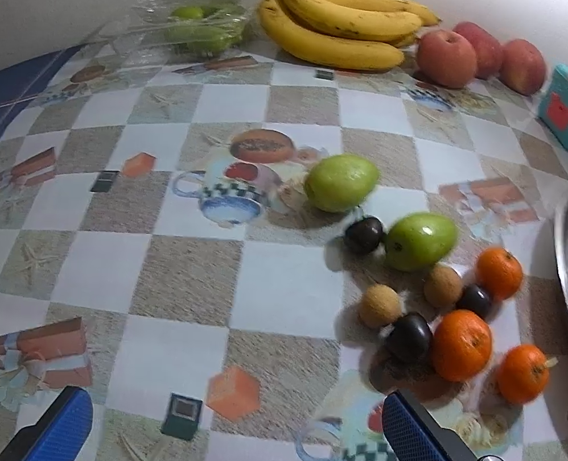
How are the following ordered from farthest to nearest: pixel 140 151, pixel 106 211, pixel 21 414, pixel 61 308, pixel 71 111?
1. pixel 71 111
2. pixel 140 151
3. pixel 106 211
4. pixel 61 308
5. pixel 21 414

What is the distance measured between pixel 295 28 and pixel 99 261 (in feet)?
1.03

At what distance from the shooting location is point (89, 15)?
1.398 ft

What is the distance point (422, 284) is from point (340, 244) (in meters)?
0.06

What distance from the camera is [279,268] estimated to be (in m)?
0.22

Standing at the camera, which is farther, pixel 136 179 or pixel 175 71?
pixel 175 71

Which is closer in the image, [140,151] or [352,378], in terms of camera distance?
[352,378]

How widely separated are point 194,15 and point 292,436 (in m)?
0.49

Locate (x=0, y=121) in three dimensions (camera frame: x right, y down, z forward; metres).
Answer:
(-0.376, -0.172, 0.350)

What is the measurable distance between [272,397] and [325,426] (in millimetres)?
34

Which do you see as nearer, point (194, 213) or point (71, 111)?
point (194, 213)

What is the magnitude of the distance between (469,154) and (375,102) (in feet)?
0.33

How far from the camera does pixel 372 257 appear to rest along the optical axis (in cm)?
22.9

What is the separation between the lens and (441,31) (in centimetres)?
33.2

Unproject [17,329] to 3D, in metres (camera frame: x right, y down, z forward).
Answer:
(-0.190, 0.065, 0.191)

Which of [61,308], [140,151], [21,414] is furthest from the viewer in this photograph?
[140,151]

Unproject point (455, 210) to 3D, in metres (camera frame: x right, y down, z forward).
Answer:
(0.135, -0.020, 0.254)

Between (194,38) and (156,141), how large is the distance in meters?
0.16

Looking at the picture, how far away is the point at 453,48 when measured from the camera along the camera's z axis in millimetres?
318

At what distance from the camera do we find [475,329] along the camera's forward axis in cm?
16.8

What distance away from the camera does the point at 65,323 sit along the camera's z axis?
0.20m

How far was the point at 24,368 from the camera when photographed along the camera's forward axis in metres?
0.17

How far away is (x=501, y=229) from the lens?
0.808ft
